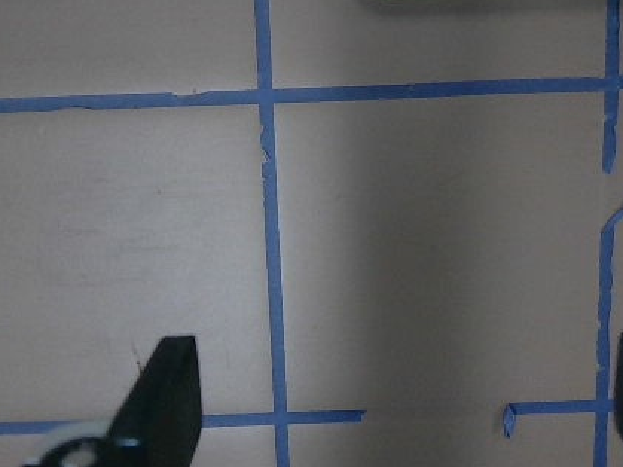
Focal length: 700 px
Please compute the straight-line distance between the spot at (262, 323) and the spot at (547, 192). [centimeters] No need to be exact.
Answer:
23
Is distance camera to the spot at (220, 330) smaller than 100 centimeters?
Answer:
Yes.
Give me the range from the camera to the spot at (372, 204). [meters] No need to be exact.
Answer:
0.50
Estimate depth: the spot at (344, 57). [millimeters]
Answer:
476
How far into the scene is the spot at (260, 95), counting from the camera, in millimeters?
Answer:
485
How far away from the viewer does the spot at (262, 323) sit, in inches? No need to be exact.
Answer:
21
